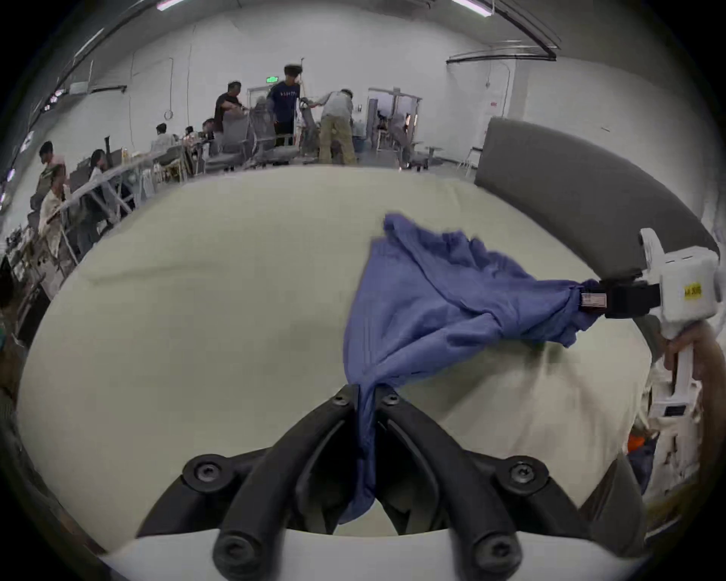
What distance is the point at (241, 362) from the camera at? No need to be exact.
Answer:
The depth is 21 cm.
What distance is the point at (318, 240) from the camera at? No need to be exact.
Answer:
The depth is 42 cm.
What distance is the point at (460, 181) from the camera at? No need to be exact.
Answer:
The depth is 115 cm.
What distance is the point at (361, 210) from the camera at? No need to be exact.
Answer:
The depth is 56 cm.
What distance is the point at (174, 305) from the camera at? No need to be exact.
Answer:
The depth is 26 cm.
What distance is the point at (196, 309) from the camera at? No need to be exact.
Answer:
The depth is 26 cm.
